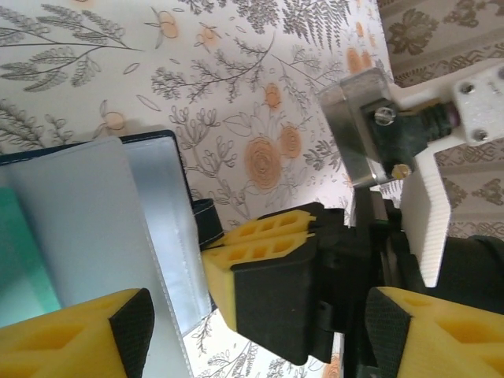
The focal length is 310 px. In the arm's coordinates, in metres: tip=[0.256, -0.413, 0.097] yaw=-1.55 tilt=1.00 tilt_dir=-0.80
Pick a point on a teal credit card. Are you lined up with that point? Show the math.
Teal credit card: pixel (24, 268)
Spot straight below the gripper: (170, 286)
Gap right in the image ~ -0.047 m
Gap up in the image ~ 0.010 m
Image right, in the arm's axes = (cos(yaw), sin(yaw)) = (cos(-1.55), sin(-1.55)) = (0.021, -1.000)
Image up, in the arm's axes = (-sin(yaw), cos(yaw)) = (1.000, 0.021)
Move = gap right * image right + gap up * image up = -0.047 * (0.021, -1.000) + 0.010 * (1.000, 0.021) = (0.009, 0.047) m
New position = tip + move = (0.256, -0.413) + (0.009, 0.047) = (0.265, -0.366) m
Distance to move = sqrt(0.009**2 + 0.047**2) = 0.048 m
Lined up (within 0.02 m)? 0.048 >= 0.02, so no
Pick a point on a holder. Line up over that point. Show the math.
Holder: pixel (102, 228)
Spot straight below the gripper: (170, 286)
Gap right in the image ~ -0.027 m
Gap up in the image ~ 0.024 m
Image right, in the arm's axes = (cos(yaw), sin(yaw)) = (cos(-1.55), sin(-1.55)) = (0.021, -1.000)
Image up, in the arm's axes = (-sin(yaw), cos(yaw)) = (1.000, 0.021)
Move = gap right * image right + gap up * image up = -0.027 * (0.021, -1.000) + 0.024 * (1.000, 0.021) = (0.023, 0.028) m
New position = tip + move = (0.256, -0.413) + (0.023, 0.028) = (0.279, -0.385) m
Distance to move = sqrt(0.023**2 + 0.028**2) = 0.036 m
Lined up already (within 0.02 m)? 0.036 >= 0.02, so no
